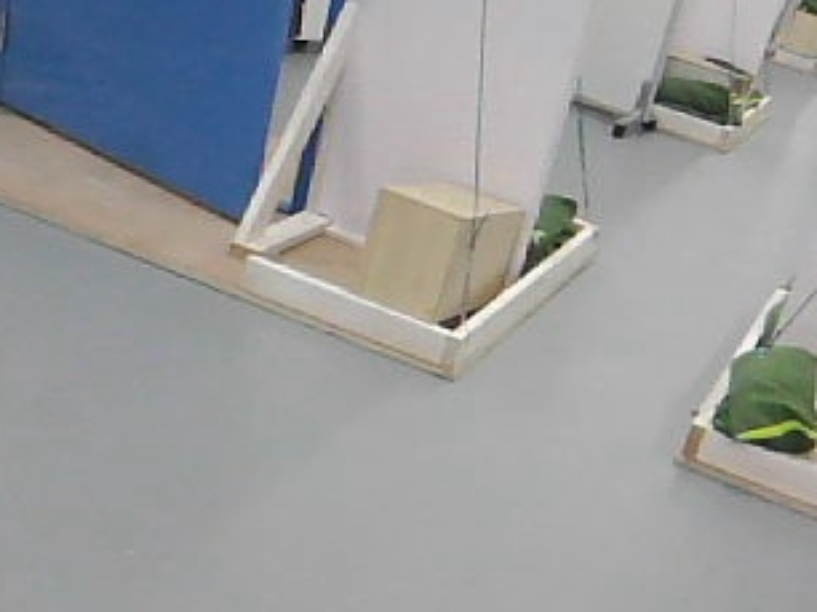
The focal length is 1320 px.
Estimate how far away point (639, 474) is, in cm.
268.9
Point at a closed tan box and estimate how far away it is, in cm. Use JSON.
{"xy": [441, 247], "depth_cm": 284.1}
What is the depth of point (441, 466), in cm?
250.7
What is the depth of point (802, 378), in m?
2.864
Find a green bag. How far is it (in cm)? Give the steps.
Position in the image: (770, 394)
Edge pixels: (731, 381), (814, 409)
Span in pixels = √((814 − 731)² + (409 − 381)²) = 88 px
Real span ≈ 18.0 cm
Distance = focal length × real span ÷ span in pixels = 1320 × 18.0 ÷ 88 = 270.0 cm
